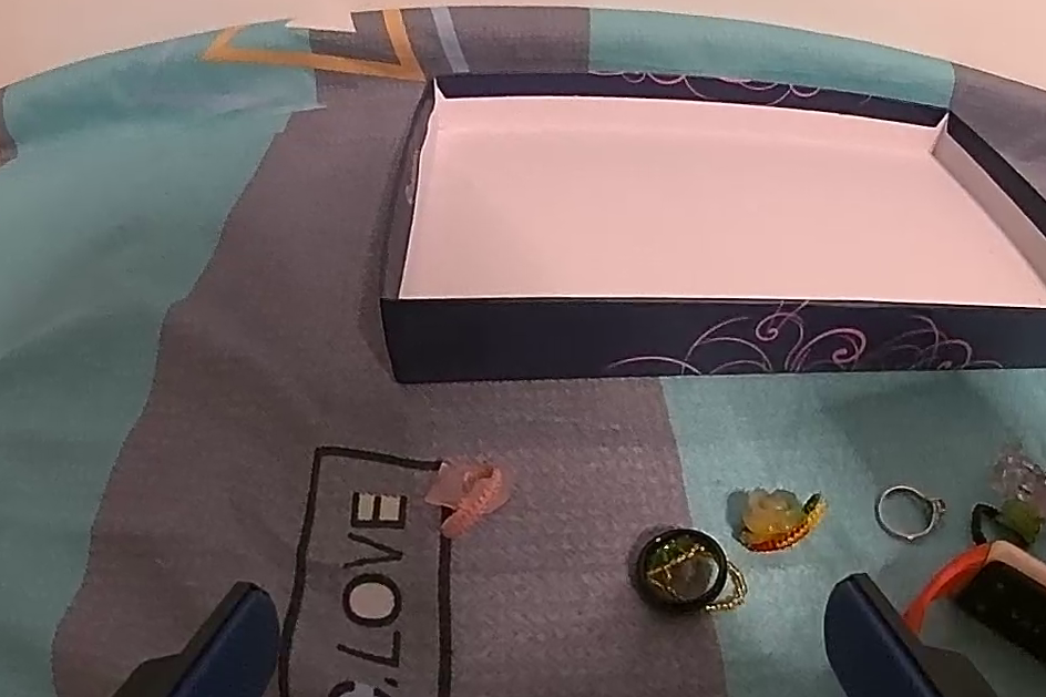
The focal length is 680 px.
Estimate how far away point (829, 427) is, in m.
0.20
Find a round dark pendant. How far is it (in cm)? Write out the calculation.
Position in the image: (683, 566)
Opposite edges: (635, 564), (729, 576)
Apparent size = √((729 − 635)² + (576 − 564)²) = 95 px
Physical size ≈ 2.3 cm
Depth = focal length × physical size / apparent size = 680 × 2.3 / 95 = 16.5 cm
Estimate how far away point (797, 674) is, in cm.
14.4
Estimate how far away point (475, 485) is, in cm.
18.0
